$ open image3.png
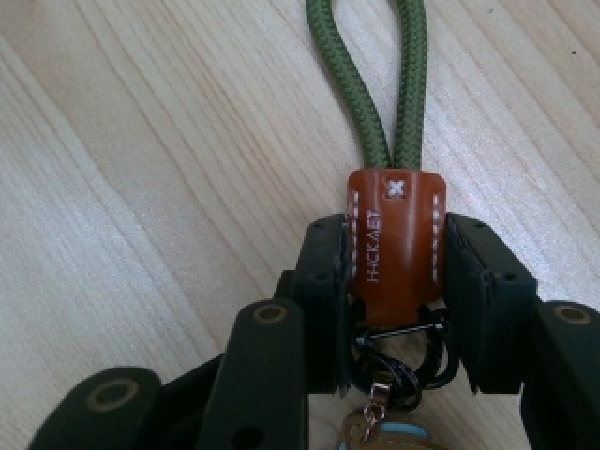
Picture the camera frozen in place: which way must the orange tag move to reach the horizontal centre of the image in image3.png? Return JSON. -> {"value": "left"}
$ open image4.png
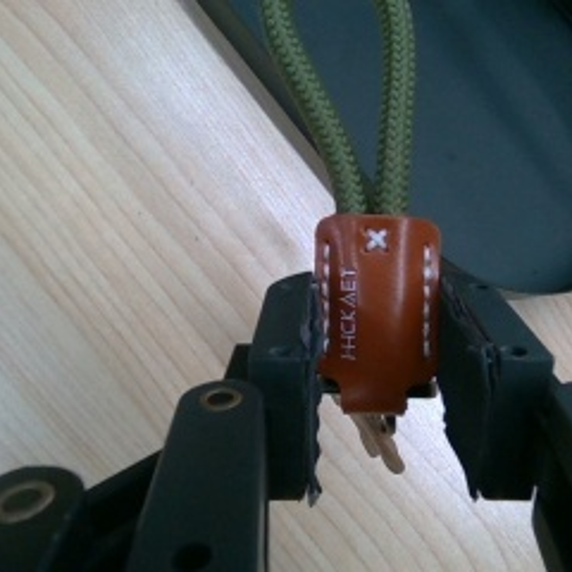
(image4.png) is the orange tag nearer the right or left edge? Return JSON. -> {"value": "right"}
